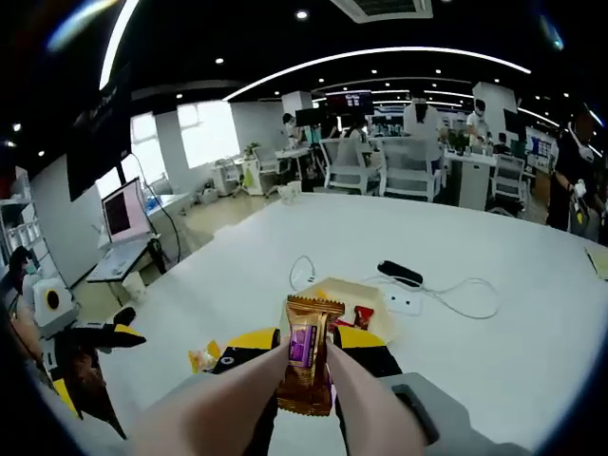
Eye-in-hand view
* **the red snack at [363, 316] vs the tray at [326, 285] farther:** tray
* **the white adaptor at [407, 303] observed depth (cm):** 35.6
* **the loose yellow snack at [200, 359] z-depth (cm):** 28.1
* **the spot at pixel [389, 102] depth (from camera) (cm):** 509.2
